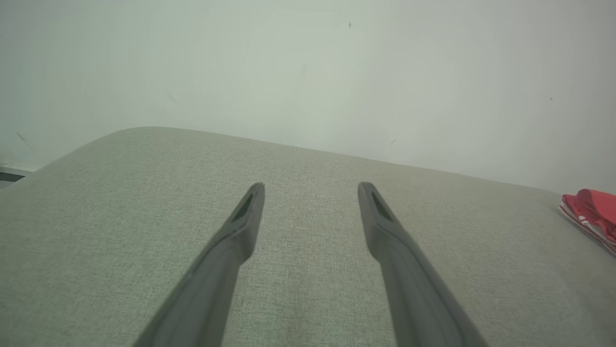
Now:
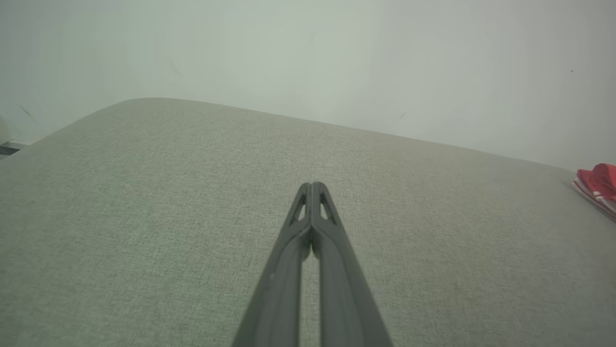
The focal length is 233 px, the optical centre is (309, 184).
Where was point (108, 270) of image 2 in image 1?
[102, 312]
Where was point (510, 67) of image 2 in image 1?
[493, 95]
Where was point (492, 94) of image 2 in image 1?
[477, 121]
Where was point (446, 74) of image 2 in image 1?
[433, 103]
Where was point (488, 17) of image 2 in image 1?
[470, 50]
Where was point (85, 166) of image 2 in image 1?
[82, 201]
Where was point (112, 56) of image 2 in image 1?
[111, 86]
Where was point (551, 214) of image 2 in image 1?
[538, 241]
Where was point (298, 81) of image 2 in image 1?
[292, 110]
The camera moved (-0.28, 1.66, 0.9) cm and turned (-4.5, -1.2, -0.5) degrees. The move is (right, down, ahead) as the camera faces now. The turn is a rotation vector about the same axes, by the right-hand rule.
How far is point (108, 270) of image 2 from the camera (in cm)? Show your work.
In image 1: (102, 312)
Lens distortion: too large to triangulate
Estimated depth ~ 16.0 cm
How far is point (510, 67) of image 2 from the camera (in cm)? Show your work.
In image 1: (493, 95)
Lens distortion: too large to triangulate
Estimated depth ~ 53.0 cm
